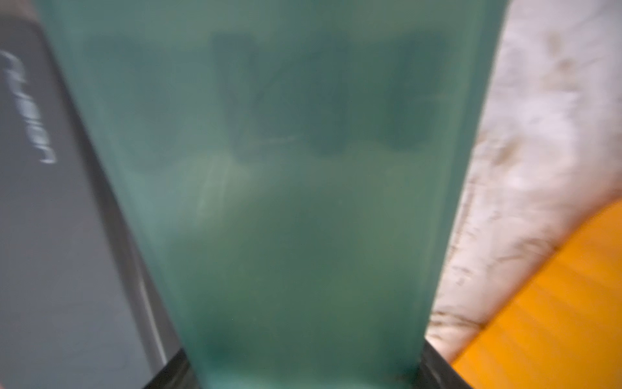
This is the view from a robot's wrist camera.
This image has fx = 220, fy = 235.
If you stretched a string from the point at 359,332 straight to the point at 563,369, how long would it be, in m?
0.12 m
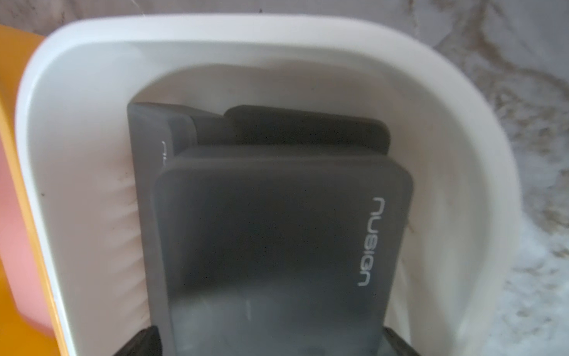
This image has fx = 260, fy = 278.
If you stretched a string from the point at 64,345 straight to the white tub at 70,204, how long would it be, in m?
0.07 m
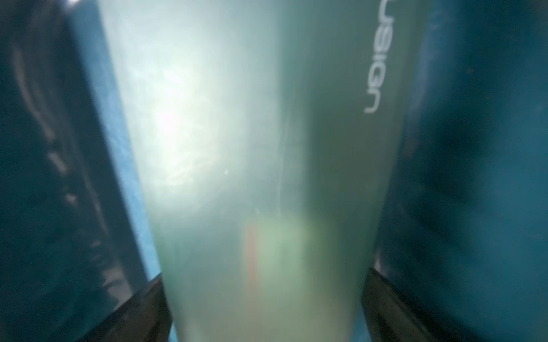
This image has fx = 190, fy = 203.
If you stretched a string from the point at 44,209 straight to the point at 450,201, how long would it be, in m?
0.15 m
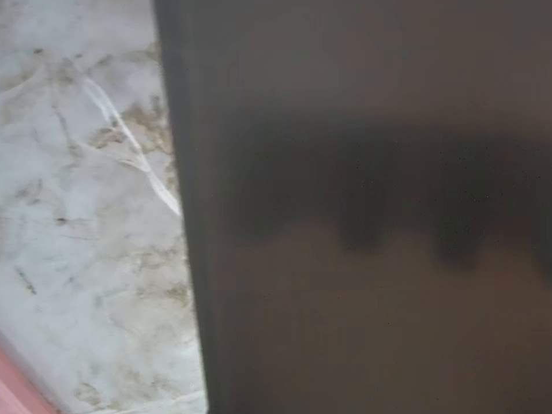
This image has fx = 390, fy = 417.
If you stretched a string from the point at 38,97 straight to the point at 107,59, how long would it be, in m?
0.04 m
